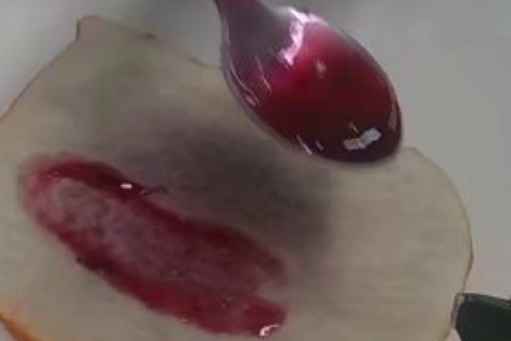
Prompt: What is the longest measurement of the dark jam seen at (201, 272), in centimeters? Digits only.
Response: 7.6

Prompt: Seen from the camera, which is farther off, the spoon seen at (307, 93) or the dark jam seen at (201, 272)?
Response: dark jam

